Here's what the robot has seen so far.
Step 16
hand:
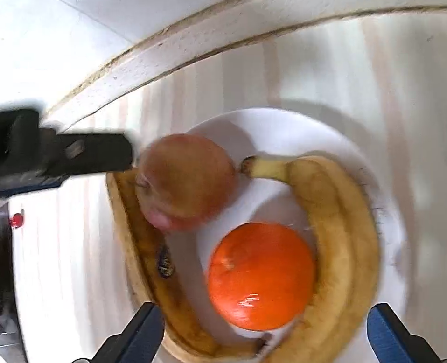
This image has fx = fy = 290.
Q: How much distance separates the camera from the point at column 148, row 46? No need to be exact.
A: 10 inches
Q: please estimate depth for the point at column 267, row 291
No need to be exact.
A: 5 inches
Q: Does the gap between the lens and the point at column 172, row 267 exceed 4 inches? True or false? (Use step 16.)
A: True
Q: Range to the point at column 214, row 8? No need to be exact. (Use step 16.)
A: 8 inches
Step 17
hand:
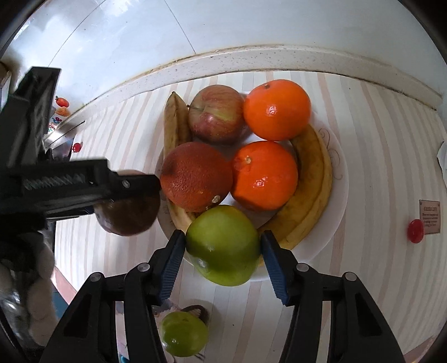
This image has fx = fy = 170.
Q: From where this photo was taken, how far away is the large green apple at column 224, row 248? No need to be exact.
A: 4 inches
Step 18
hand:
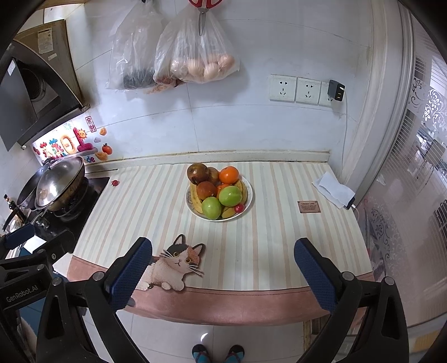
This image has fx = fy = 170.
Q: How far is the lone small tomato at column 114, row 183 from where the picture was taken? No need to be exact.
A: 26 inches
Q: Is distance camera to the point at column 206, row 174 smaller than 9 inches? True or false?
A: False
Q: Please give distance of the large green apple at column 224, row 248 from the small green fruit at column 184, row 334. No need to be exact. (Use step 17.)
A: 5 inches
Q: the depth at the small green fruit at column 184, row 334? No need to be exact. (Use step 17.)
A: 5 inches
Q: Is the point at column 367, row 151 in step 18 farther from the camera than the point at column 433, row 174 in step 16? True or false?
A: True
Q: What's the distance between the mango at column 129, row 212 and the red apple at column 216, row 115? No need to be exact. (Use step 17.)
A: 4 inches
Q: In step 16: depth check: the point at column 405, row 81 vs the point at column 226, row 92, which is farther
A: The point at column 226, row 92
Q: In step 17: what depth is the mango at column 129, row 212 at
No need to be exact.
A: 5 inches
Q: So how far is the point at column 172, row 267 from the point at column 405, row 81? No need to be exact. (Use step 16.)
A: 9 inches
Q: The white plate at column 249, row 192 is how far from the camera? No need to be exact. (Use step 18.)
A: 21 inches
